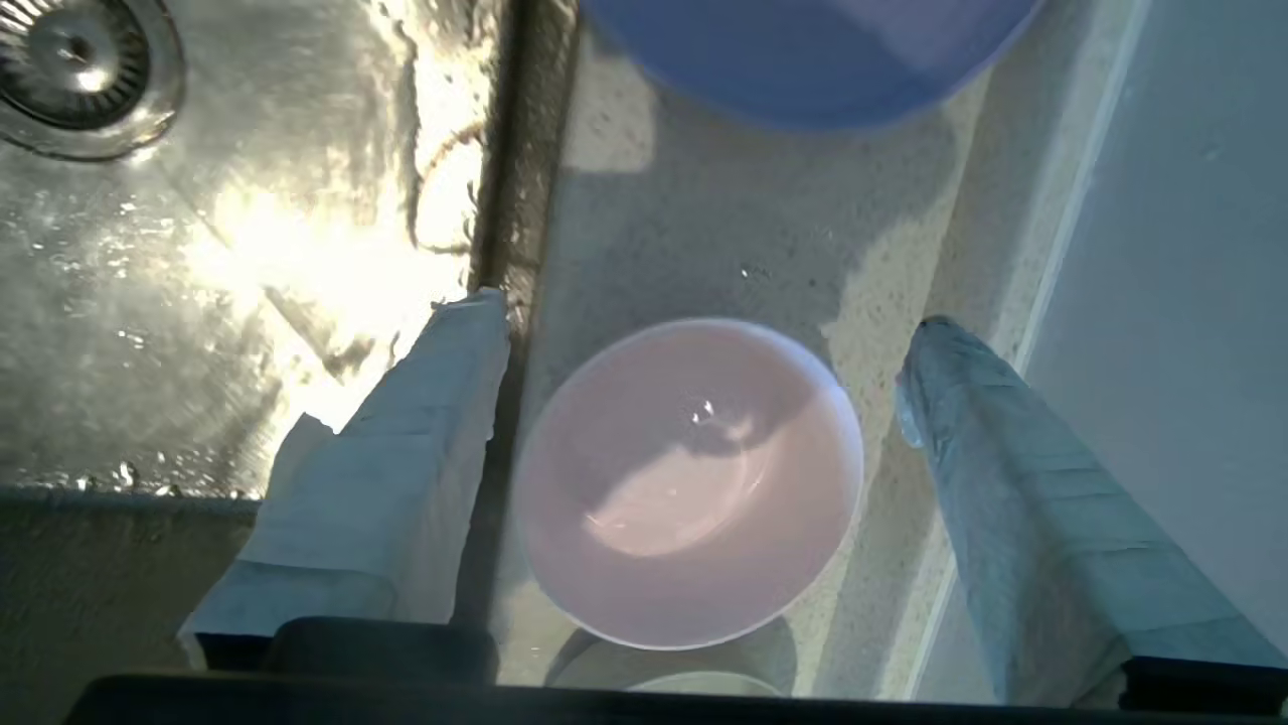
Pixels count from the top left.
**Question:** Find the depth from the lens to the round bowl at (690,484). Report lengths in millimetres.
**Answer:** 269

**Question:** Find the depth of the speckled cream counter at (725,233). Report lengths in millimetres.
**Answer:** 245

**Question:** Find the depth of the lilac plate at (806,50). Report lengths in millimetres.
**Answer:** 214

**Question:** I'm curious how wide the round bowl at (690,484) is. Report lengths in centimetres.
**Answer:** 12.7

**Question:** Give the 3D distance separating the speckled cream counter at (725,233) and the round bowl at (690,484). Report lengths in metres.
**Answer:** 0.102

